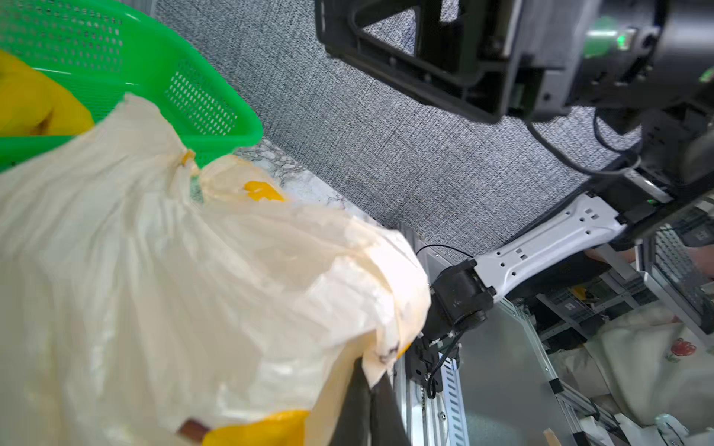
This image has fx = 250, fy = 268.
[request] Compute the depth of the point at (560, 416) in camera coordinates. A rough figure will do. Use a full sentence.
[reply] The distance from the camera to the point at (560, 416) is 581 millimetres.
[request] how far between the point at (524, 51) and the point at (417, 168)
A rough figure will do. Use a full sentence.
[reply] Measured in 3D, the distance from the point at (524, 51) to the point at (417, 168) is 553 millimetres.
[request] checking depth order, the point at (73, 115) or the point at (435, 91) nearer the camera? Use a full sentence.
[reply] Comparing the point at (73, 115) with the point at (435, 91), the nearer to the camera is the point at (435, 91).
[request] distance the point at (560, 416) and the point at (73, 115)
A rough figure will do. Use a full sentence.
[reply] Taking depth into account, the point at (560, 416) and the point at (73, 115) are 962 millimetres apart.
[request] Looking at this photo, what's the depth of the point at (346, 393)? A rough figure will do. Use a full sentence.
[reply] Seen from the camera, the point at (346, 393) lies at a depth of 72 millimetres.
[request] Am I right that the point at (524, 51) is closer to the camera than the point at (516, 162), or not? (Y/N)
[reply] Y
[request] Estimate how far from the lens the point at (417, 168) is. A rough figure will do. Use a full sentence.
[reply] Along the camera's viewing axis, the point at (417, 168) is 625 millimetres out.
